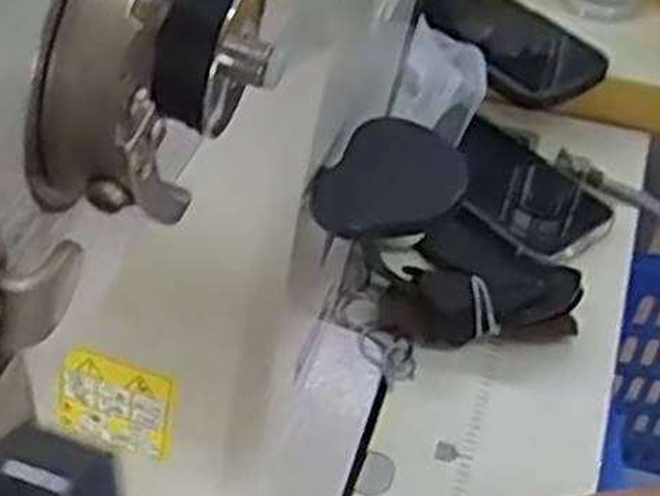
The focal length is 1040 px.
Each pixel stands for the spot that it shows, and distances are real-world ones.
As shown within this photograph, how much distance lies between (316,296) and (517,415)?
0.12m

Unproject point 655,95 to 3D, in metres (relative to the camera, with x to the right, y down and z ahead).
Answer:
(0.213, -0.100, 0.692)

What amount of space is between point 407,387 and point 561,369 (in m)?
0.09

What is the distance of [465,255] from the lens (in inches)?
23.79

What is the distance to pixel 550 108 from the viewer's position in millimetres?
701

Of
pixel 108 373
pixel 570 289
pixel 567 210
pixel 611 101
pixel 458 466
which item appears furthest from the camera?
pixel 567 210

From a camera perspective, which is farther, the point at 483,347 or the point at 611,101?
the point at 611,101

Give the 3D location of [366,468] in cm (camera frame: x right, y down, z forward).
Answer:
(1.8, 10.9, 50.7)

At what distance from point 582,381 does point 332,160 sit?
26.3 centimetres

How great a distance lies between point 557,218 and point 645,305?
0.10 meters

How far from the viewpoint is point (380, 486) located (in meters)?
0.50

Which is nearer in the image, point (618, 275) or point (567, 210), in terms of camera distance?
point (618, 275)

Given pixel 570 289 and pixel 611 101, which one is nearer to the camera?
pixel 570 289

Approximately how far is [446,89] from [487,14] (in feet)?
0.72

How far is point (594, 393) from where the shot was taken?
1.800 feet

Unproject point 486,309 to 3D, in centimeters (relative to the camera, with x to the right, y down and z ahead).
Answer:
(8.4, 3.3, 55.8)

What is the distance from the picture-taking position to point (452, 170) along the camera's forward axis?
1.144 feet

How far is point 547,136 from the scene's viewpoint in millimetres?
704

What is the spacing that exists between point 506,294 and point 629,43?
0.28m

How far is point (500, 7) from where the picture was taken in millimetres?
768

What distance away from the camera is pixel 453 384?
0.55m

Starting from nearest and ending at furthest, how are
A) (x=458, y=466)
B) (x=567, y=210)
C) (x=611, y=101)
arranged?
1. (x=458, y=466)
2. (x=611, y=101)
3. (x=567, y=210)

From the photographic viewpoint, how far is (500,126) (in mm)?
710
